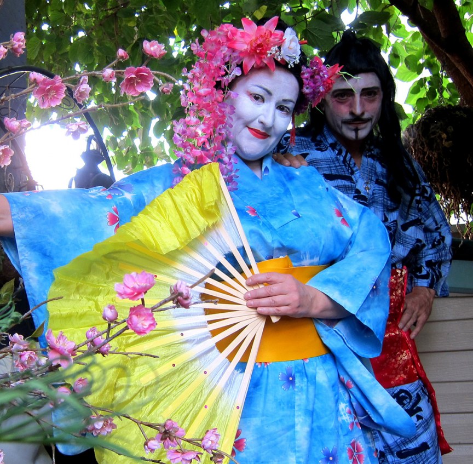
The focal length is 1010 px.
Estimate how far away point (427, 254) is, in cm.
239.2
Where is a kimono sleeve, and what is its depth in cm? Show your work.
Location: (359, 280)
Edges: (359, 204), (361, 355)
Size in pixels = sqrt((361 - 359)^2 + (355 - 204)^2) = 151 px
Actual size: about 26.7 cm
Distance = focal length * actual size / size in pixels = 1010 * 26.7 / 151 = 178.6 cm
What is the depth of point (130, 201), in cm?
170.4
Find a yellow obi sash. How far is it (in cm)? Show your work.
Location: (286, 327)
Edges: (277, 360), (289, 258)
Size in pixels = sqrt((289 - 277)^2 + (360 - 258)^2) = 103 px
Actual size: about 17.4 cm
Distance = focal length * actual size / size in pixels = 1010 * 17.4 / 103 = 170.6 cm
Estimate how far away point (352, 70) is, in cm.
233.0
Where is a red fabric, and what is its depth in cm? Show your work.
Location: (402, 353)
Edges: (391, 272), (442, 453)
Size in pixels = sqrt((442 - 391)^2 + (453 - 272)^2) = 188 px
Actual size: about 41.3 cm
Distance = focal length * actual size / size in pixels = 1010 * 41.3 / 188 = 221.9 cm
